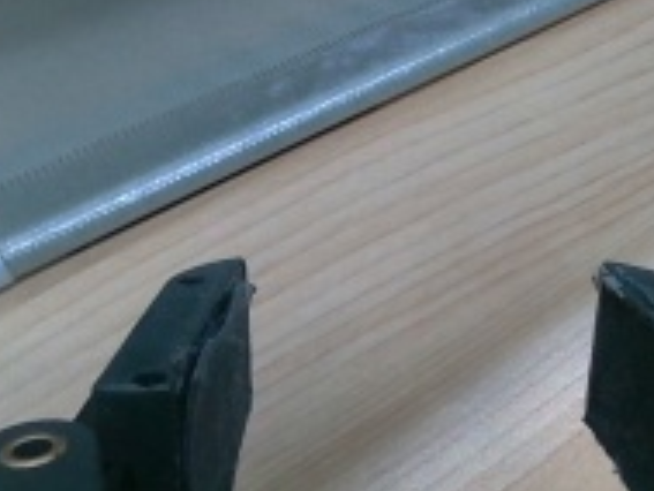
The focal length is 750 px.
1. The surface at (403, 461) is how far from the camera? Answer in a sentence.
The distance between the camera and the surface at (403, 461) comes out to 14.9 cm.
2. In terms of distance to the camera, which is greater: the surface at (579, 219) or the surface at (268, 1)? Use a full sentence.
Of the surface at (579, 219) and the surface at (268, 1), the more distant from the viewpoint is the surface at (268, 1).
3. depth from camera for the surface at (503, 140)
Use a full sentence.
The range from the camera to the surface at (503, 140) is 20.3 cm.
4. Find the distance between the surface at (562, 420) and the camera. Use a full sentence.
The estimated depth of the surface at (562, 420) from the camera is 15.4 cm.
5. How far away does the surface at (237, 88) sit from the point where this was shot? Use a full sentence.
The photo places the surface at (237, 88) at a depth of 21.2 cm.
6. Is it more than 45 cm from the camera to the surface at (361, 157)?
No.
